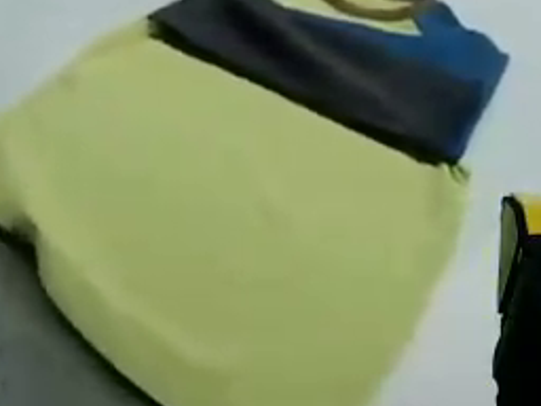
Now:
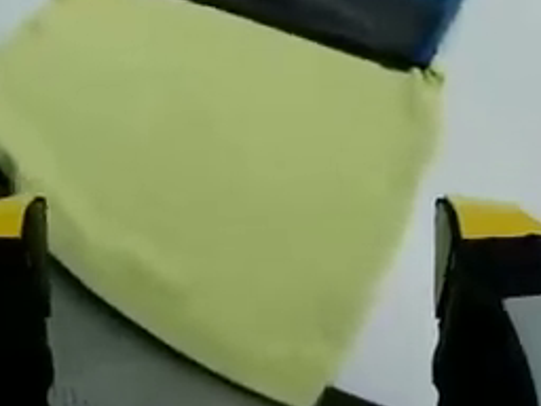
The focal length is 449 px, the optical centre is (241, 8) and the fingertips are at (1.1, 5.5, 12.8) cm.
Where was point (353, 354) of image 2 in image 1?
out of view
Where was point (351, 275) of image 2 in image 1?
[365, 364]
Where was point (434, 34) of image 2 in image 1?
[465, 127]
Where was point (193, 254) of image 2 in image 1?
[213, 338]
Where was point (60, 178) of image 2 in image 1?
[87, 252]
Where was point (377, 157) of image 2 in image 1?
[399, 255]
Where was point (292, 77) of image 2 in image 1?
[321, 164]
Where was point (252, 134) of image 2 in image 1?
[278, 222]
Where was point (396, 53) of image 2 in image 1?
[426, 145]
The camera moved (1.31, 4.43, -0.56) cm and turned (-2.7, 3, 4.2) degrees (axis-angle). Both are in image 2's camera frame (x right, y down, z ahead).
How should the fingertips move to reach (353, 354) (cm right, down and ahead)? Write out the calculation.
Match in image 1: out of view, so can't triangulate
Estimated depth ≈ 16.6 cm
Right of the camera ≈ 5.5 cm
Down from the camera ≈ 16.9 cm
From the fingertips = (right, down, depth) - fingertips = (5.5, 16.9, 16.6) - (1.1, 5.5, 12.8) = (4.4, 11.4, 3.8) cm
Between the fingers? no
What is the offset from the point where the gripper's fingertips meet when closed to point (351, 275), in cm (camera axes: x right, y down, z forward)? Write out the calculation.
Match in image 1: (365, 364)
Lens distortion: too large to triangulate
Estimated depth ≈ 19.9 cm
Right of the camera ≈ 5.8 cm
Down from the camera ≈ 14.0 cm
From the fingertips = (right, down, depth) - fingertips = (5.8, 14.0, 19.9) - (1.1, 5.5, 12.8) = (4.7, 8.5, 7.1) cm
Between the fingers? no
